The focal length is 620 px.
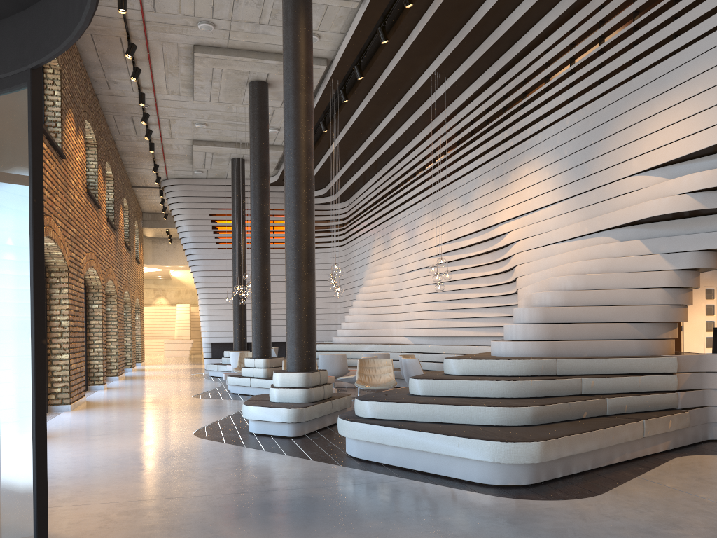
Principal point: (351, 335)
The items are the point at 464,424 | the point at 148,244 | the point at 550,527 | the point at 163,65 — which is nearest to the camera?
the point at 550,527

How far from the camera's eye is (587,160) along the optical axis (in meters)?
7.52

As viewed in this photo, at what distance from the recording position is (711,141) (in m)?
5.73

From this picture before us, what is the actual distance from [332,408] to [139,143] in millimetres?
11498

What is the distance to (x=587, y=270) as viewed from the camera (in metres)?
6.99

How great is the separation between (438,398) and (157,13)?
7695 millimetres

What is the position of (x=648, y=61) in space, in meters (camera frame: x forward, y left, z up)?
(6.50, -3.13, 2.89)

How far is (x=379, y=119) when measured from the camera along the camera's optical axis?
13.3 m

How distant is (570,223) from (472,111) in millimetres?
3917

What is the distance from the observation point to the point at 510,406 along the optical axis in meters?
5.22

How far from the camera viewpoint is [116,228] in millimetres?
16201

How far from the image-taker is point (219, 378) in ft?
53.9

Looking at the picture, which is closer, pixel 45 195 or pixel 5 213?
pixel 5 213

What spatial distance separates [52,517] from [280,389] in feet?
11.7

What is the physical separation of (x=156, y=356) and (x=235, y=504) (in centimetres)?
2989

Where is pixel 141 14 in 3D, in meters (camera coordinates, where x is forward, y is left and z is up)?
(9.56, 3.26, 4.98)

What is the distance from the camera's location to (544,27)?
828cm

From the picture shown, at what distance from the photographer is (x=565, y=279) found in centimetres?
691

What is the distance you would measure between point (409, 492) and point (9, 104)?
11.4ft

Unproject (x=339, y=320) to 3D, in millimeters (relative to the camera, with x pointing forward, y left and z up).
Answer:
(19818, 388, 492)

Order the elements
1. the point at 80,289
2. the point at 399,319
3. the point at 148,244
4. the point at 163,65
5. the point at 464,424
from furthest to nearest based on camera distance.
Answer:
the point at 148,244 → the point at 399,319 → the point at 163,65 → the point at 80,289 → the point at 464,424

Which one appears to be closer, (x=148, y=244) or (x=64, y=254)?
(x=64, y=254)

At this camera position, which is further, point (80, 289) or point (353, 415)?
point (80, 289)
